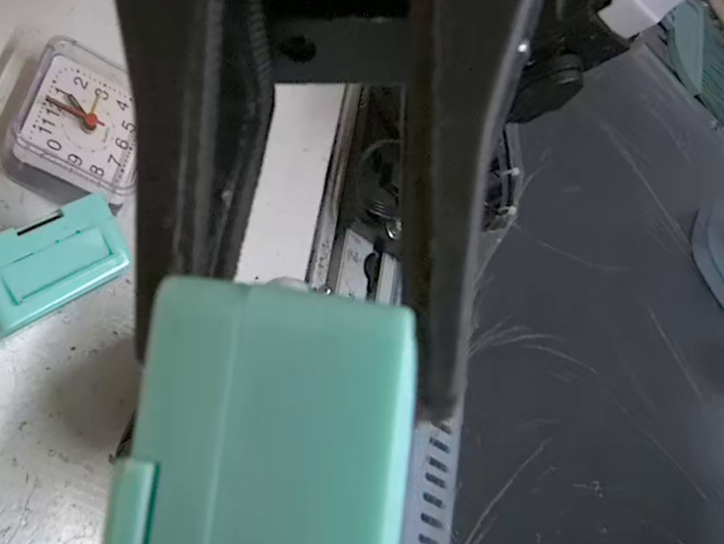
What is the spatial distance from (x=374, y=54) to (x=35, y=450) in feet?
0.73

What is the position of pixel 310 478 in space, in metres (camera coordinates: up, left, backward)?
(-0.021, 0.006, -0.077)

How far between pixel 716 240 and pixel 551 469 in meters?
0.33

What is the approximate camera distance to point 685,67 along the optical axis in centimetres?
84.1

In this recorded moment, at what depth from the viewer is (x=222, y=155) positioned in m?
0.10

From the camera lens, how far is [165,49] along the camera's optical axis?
9.7cm

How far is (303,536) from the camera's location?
76 millimetres

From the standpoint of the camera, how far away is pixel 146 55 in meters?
0.10

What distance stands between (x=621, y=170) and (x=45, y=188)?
0.52 m

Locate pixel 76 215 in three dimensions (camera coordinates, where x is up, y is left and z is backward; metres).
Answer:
(0.019, 0.105, -0.255)

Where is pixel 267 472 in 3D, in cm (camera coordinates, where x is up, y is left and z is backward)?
(-2.0, 1.1, -7.7)

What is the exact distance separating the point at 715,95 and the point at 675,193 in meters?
0.20

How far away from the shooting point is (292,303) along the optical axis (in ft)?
0.27

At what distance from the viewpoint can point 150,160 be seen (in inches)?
3.75

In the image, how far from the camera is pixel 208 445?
0.253ft

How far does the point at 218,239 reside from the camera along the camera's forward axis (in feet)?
0.34

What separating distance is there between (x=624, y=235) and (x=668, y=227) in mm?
84
